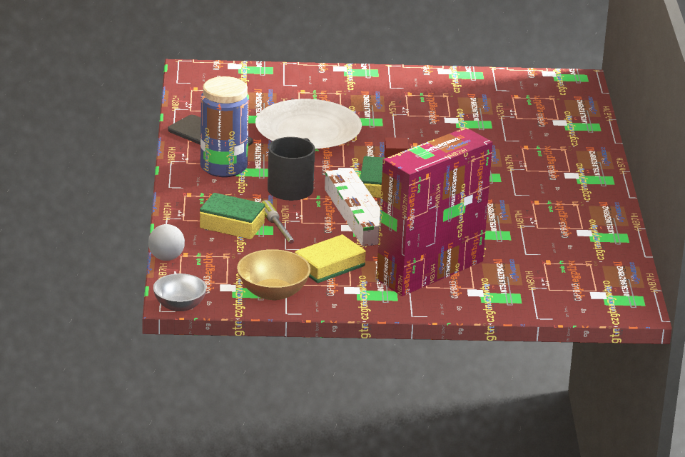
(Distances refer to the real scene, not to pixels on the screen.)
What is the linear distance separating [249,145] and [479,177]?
0.542 m

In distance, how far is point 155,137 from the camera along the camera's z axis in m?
5.593

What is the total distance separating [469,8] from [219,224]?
8.502 feet

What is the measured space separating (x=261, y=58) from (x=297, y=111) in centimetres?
182.6

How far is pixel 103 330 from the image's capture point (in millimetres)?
4867

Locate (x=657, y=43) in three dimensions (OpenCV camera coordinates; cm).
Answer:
(50.1, -29.3, 380.2)

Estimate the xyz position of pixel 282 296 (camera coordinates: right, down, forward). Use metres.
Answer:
(-0.091, 0.103, 3.620)

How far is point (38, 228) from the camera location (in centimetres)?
521.0

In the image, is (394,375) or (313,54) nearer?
(394,375)

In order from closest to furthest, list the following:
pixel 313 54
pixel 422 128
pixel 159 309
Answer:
pixel 159 309 → pixel 422 128 → pixel 313 54

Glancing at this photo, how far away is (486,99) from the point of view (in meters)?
4.255

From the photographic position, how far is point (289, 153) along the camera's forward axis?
12.966 feet

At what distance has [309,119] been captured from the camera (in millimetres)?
4153

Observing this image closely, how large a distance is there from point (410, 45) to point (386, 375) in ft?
4.968

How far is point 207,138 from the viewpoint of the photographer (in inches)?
155.09

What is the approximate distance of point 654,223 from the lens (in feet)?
12.443

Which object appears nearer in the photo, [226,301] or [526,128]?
[226,301]
